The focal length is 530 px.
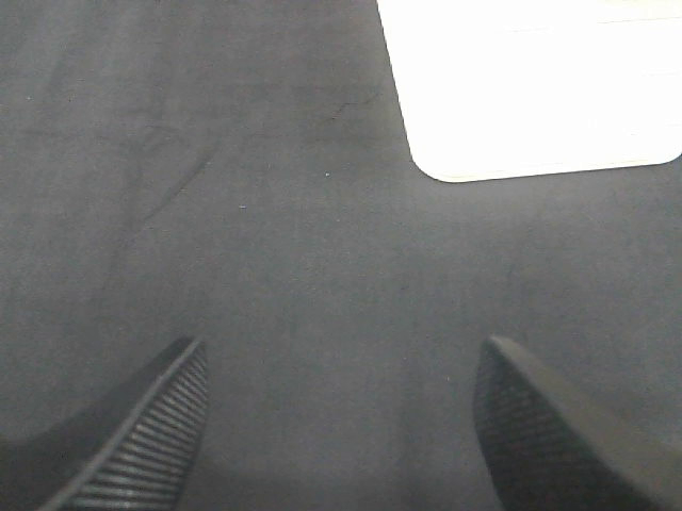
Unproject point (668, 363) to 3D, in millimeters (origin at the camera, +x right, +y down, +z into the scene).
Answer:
(200, 77, 329)

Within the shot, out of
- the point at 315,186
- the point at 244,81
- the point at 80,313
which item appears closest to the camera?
the point at 80,313

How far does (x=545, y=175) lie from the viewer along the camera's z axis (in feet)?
1.343

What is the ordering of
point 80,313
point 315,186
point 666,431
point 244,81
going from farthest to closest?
point 244,81 → point 315,186 → point 80,313 → point 666,431

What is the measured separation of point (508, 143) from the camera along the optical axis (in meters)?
0.424

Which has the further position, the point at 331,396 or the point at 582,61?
the point at 582,61

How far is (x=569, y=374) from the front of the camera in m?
0.326

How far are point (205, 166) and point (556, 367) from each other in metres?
0.290

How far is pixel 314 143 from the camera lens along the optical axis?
433mm

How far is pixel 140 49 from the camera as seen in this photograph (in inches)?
19.61

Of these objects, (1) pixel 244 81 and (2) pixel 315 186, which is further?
(1) pixel 244 81

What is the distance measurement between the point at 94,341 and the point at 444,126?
0.993 ft

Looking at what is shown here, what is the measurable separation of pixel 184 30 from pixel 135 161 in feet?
0.538

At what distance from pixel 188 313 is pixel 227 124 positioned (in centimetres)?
17.2

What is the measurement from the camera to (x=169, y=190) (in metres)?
0.409

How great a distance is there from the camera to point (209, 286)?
0.362 meters

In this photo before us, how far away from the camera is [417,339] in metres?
0.340

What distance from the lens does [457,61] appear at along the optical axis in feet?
1.571

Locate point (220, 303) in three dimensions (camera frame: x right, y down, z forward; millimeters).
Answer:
(-81, 45, 355)

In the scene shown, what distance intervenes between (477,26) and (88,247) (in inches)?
15.37

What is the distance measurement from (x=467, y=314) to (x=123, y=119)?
12.60 inches

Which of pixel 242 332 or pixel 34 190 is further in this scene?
pixel 34 190

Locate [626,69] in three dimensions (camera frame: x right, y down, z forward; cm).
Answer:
(24.8, -14.6, 46.9)
